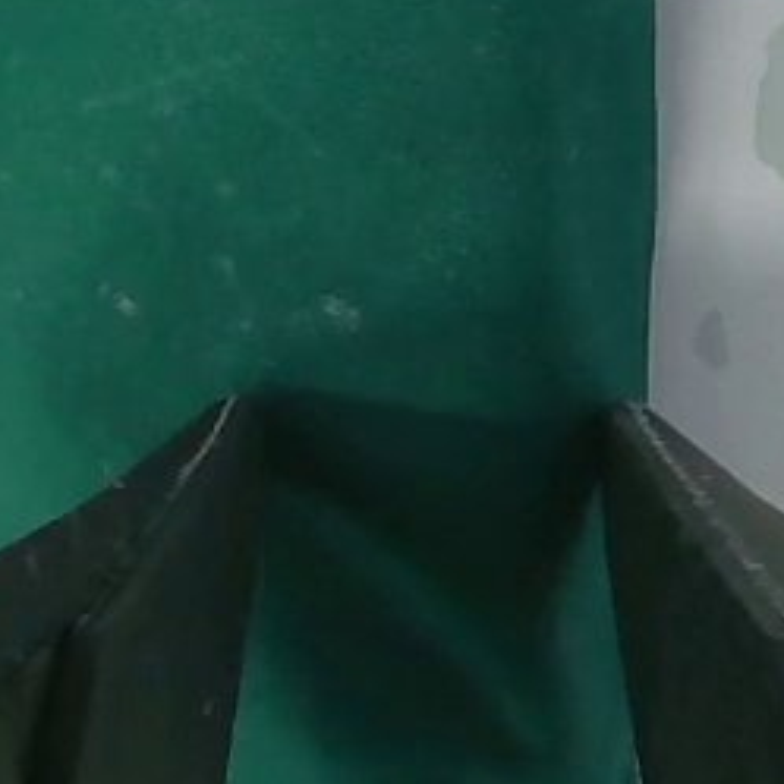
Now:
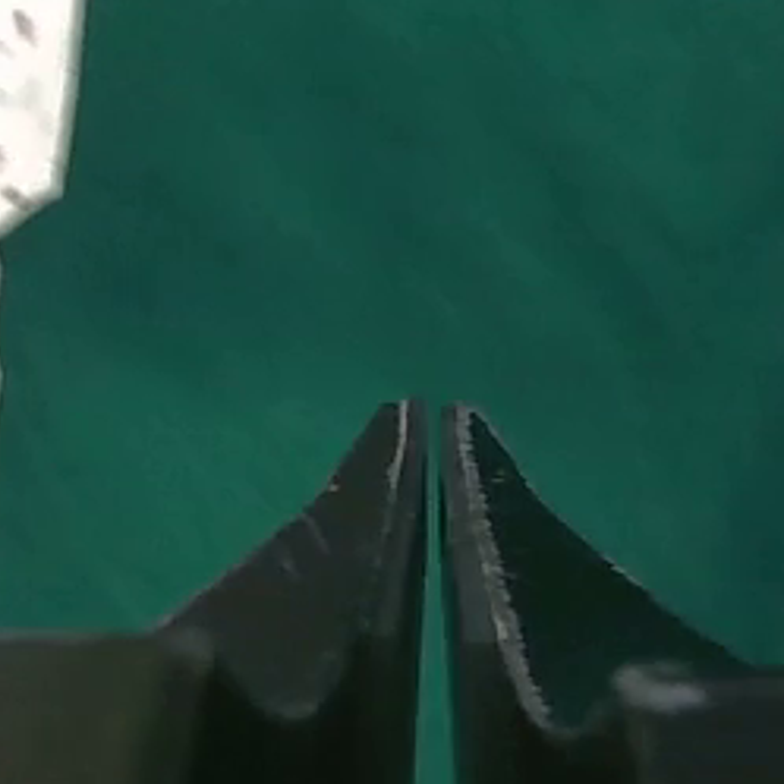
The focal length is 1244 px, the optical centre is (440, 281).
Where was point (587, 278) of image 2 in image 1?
hidden
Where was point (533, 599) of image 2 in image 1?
on the gripper
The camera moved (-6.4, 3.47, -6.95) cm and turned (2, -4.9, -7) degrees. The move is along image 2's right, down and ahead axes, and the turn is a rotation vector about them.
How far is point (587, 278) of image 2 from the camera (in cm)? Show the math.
Match in image 1: hidden, so can't triangulate
Estimated depth ≈ 27.1 cm
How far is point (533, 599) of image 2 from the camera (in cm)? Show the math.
Match in image 1: it moves with the camera, so can't triangulate
Estimated depth ≈ 8.6 cm
